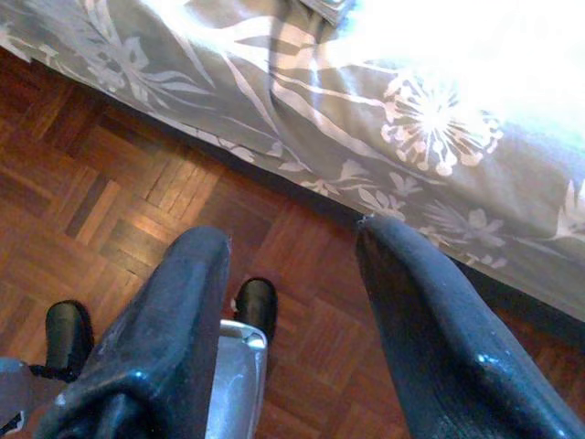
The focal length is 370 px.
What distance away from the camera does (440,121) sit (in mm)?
266

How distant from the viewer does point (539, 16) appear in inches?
10.07

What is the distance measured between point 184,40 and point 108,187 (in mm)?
483

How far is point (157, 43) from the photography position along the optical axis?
30.0 cm

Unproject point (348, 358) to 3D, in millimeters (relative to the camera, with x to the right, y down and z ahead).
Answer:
(105, 262, 663)

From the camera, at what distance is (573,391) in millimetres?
658

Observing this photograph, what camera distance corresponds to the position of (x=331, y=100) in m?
0.280

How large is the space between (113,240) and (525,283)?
0.646 meters

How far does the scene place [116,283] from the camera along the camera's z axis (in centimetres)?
67.2

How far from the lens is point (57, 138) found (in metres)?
0.687

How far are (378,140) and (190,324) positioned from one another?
24.9cm

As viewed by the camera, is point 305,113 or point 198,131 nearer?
point 305,113

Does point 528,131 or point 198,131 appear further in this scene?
point 198,131

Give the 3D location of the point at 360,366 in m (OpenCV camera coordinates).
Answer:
(0.126, 0.275, 0.662)

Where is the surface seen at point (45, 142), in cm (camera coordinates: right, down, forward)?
(-45.9, -13.4, 68.7)

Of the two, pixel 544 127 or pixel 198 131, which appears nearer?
pixel 544 127

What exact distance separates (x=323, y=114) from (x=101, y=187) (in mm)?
546

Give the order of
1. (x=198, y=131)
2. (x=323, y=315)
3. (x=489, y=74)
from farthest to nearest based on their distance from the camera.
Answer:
(x=323, y=315)
(x=198, y=131)
(x=489, y=74)

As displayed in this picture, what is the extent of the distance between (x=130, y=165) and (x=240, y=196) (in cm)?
21.4

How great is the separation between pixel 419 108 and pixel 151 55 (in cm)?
23.0

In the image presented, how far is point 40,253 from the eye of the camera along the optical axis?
0.679m

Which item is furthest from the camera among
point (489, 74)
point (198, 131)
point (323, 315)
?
point (323, 315)

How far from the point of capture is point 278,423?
2.181 ft
